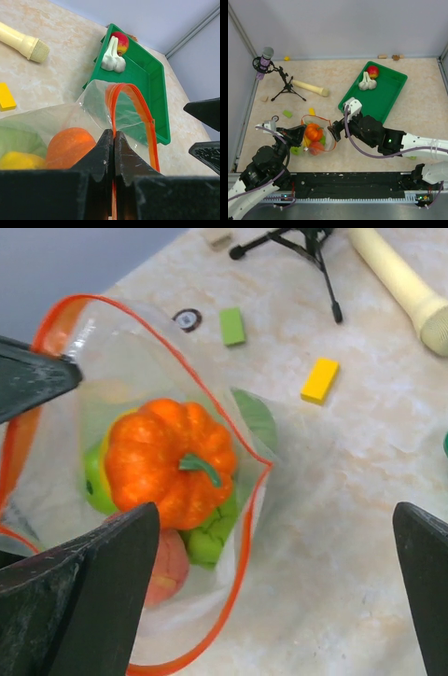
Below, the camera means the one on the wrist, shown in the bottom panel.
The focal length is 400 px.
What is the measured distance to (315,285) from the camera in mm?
492

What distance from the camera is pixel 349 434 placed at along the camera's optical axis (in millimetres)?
388

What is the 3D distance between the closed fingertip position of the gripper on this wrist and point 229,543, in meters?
0.092

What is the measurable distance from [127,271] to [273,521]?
483mm

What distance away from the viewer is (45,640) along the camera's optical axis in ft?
0.271

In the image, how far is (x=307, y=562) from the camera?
345 mm

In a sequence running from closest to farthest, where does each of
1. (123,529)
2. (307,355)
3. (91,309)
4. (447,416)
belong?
(123,529), (91,309), (447,416), (307,355)

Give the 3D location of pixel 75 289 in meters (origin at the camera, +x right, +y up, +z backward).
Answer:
(-0.214, 0.238, -0.629)

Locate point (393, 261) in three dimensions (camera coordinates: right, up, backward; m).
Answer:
(0.191, 0.217, -0.432)

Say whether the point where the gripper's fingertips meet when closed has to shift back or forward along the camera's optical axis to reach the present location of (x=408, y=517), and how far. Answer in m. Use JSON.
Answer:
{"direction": "back", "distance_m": 0.024}

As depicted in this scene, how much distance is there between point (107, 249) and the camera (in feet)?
2.044

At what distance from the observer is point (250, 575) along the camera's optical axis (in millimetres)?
355

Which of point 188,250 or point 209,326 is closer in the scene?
point 209,326

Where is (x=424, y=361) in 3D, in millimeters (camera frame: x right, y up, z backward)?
(212, 96, -401)

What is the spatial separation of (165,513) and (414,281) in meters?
0.361

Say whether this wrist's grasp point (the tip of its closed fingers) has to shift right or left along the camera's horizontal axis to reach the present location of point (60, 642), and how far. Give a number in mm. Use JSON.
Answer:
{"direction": "left", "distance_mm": 52}

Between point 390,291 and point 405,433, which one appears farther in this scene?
point 390,291

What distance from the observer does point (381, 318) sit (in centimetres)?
44.2

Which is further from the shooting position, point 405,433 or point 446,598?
point 405,433

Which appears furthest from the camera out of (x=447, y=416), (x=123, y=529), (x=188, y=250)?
(x=188, y=250)

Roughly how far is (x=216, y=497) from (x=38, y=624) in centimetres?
17.7

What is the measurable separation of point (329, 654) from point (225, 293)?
0.434 m

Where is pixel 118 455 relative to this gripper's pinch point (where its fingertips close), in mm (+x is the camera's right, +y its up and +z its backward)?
(-79, 20, -97)

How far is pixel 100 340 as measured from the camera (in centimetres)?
20.8

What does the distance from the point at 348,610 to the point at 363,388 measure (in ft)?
0.720

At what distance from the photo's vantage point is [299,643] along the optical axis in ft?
1.043

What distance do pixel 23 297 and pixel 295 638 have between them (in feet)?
1.846
